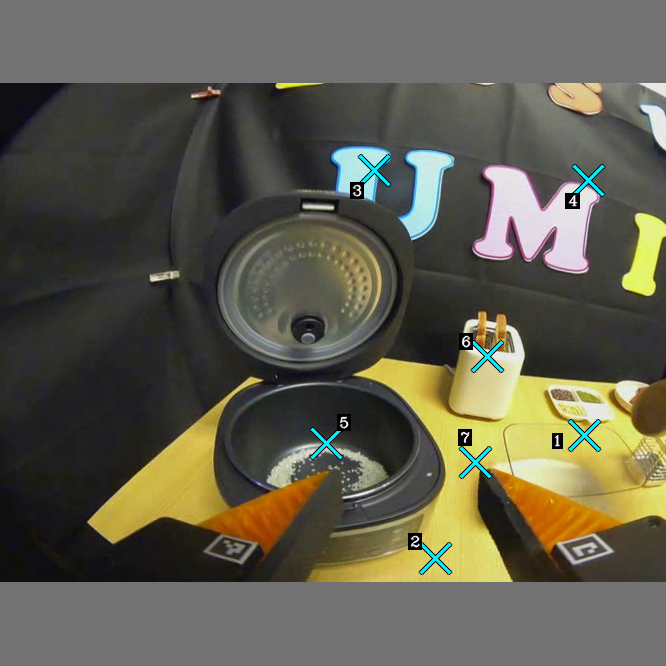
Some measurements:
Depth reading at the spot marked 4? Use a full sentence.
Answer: Seen from the camera, the spot marked 4 lies at a depth of 52.9 centimeters.
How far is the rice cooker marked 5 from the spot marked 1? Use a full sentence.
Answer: The rice cooker marked 5 and the spot marked 1 are 50.6 centimeters apart.
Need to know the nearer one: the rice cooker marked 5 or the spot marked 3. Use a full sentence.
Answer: Between the spot marked 3 and the rice cooker marked 5, the nearer to the camera turns out to be the rice cooker marked 5.
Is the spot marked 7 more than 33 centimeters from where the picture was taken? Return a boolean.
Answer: True
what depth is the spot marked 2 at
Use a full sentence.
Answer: The distance between the lens and the spot marked 2 is 26.4 centimeters.
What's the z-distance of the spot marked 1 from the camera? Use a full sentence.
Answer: In camera coordinates, the spot marked 1 has a depth of 43.7 centimeters.
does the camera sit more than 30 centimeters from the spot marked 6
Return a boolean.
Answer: True
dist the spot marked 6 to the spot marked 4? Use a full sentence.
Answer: The straight-line distance between the spot marked 6 and the spot marked 4 is 65.8 centimeters.
